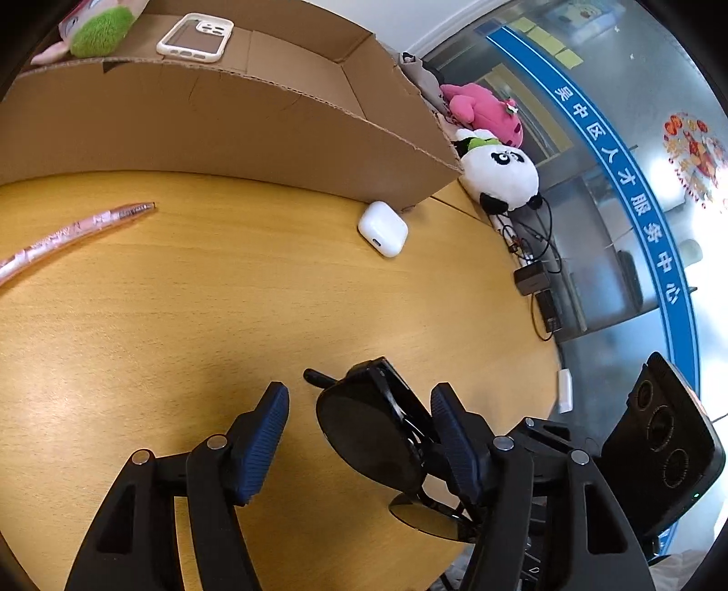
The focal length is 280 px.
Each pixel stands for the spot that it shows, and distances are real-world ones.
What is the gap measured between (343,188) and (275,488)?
0.22 metres

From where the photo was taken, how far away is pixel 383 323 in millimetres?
221

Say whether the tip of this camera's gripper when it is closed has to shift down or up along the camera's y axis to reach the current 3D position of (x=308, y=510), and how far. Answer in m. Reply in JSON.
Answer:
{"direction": "down", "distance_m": 0.081}

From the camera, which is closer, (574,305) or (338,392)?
(338,392)

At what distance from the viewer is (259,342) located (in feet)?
0.50

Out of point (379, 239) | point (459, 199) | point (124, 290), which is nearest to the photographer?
point (124, 290)

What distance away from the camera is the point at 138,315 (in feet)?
0.36

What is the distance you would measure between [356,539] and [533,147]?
100.3 centimetres

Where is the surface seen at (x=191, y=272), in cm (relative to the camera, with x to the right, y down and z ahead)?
(-9.4, -2.3, 13.6)

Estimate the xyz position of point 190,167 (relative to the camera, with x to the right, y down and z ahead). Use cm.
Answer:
(-10.9, -9.5, 13.9)

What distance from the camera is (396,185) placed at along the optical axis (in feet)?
0.75

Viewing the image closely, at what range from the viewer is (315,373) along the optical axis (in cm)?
16.7

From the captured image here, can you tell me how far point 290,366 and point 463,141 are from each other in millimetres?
569

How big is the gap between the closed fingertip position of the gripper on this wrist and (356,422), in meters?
0.02

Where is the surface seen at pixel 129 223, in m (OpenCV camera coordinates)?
(-0.132, -0.051, 0.114)

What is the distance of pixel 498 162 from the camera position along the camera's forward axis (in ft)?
1.38

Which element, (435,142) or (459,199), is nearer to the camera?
(435,142)

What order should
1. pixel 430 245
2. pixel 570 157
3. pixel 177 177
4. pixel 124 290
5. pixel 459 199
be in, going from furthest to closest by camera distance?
pixel 570 157, pixel 459 199, pixel 430 245, pixel 177 177, pixel 124 290

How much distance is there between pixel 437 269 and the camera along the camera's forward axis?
12.09 inches

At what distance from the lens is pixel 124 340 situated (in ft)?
0.33

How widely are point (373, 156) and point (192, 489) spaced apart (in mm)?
211

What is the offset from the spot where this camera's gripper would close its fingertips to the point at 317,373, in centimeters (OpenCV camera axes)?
(-2.6, 0.3, 3.7)

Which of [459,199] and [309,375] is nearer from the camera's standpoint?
[309,375]

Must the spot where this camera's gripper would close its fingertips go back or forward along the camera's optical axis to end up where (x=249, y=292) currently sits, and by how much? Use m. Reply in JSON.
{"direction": "forward", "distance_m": 0.026}

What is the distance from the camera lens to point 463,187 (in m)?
0.50

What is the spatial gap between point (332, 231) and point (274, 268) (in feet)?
0.22

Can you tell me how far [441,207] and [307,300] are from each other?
0.29 meters
